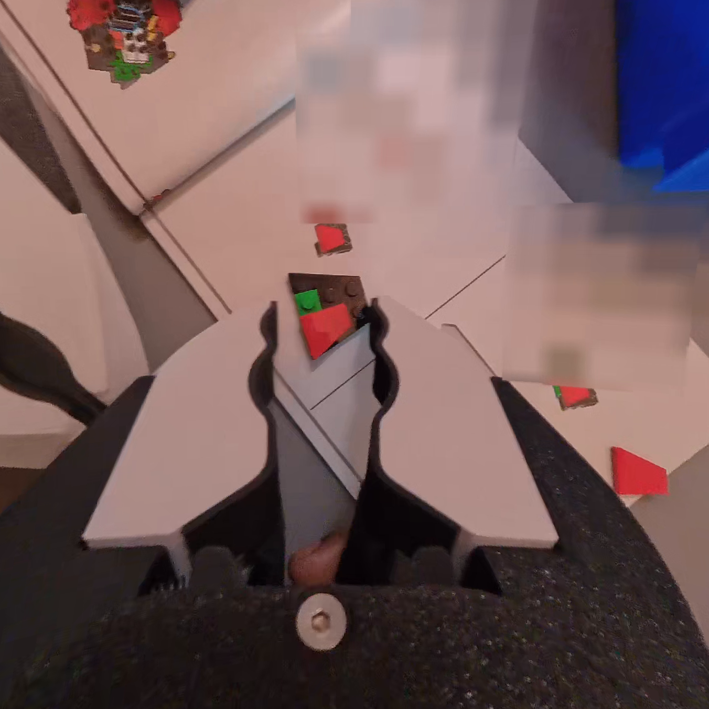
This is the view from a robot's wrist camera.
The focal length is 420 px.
more remote of pixel (40, 223) and pixel (334, 380): Pixel (334, 380).
pixel (624, 171) depth from viewpoint: 6.2 inches.
pixel (703, 88) distance from viewpoint: 4.4 inches.
pixel (351, 575) depth value: 5.9 inches.
d(pixel (600, 24), pixel (40, 223)): 7.8 inches.
pixel (600, 24) range from camera: 6.2 inches.
pixel (288, 365) depth value: 5.8 inches.
